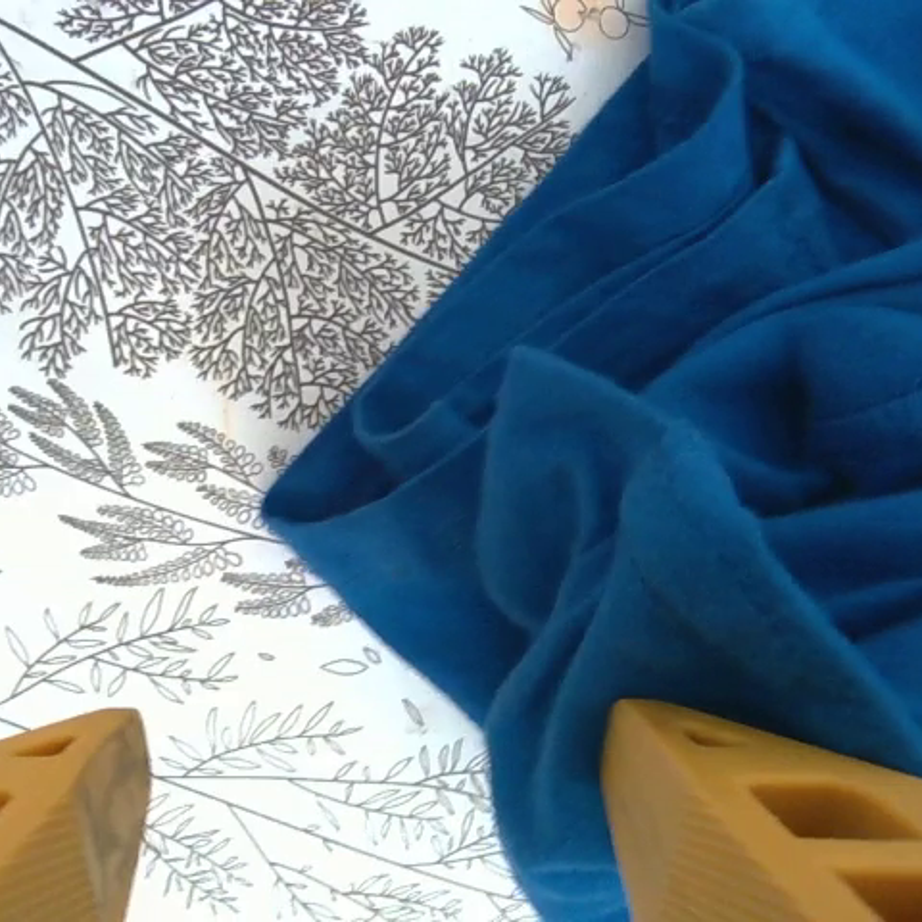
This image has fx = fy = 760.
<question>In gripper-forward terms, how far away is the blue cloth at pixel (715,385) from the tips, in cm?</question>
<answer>~4.4 cm</answer>
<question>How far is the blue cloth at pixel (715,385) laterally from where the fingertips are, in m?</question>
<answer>0.054 m to the right</answer>
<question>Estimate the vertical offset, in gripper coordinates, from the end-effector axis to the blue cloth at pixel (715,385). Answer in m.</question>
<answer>0.031 m up</answer>
